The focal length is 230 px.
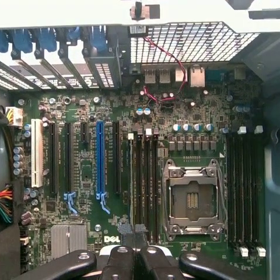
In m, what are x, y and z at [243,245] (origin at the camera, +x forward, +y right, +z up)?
(0.292, 0.128, -0.131)

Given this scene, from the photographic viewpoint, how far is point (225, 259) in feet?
0.987

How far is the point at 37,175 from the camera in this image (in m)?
0.280

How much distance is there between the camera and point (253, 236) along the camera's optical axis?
299mm

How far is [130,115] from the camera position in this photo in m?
0.301

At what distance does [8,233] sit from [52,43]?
209mm

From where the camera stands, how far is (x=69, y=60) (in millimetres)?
199

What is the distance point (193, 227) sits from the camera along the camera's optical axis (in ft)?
0.971

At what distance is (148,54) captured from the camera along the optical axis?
0.801 feet

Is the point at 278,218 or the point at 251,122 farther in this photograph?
the point at 251,122

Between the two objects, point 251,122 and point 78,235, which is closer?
point 78,235

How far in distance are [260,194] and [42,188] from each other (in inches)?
11.17

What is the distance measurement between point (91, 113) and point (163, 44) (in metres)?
0.130

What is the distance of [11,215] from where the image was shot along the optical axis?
0.870 feet

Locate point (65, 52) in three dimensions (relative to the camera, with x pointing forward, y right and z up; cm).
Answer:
(19.1, -6.3, 7.5)

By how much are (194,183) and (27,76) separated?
0.770 feet
